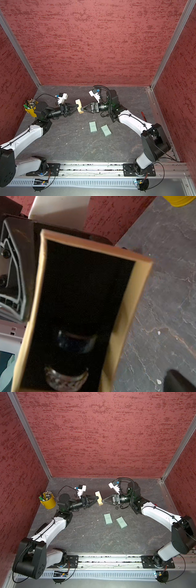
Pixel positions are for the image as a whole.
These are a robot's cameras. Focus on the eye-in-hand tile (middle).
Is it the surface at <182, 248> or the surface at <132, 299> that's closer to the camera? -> The surface at <132, 299>, it seems.
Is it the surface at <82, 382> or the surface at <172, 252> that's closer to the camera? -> The surface at <82, 382>, it seems.
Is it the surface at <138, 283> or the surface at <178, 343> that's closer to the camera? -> The surface at <138, 283>, it seems.
